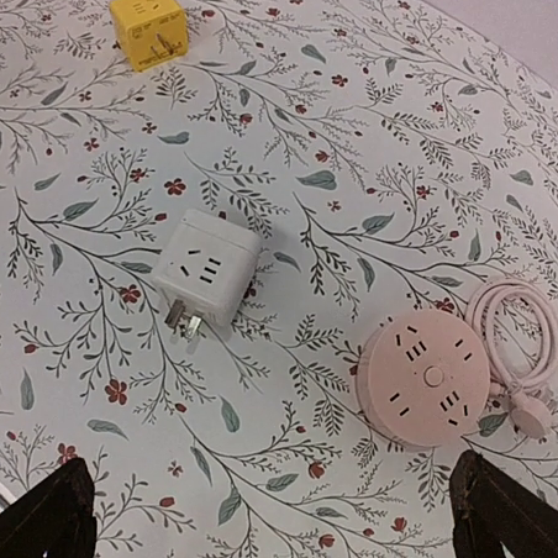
**Question:** To approach the yellow cube @ (148, 16), should a gripper at the image's centre head left or right in the picture?
A: right B: left
**Answer:** B

**Question:** Is the claim 'the yellow cube @ (148, 16) is not on the left side of the photo' correct?
A: yes B: no
**Answer:** B

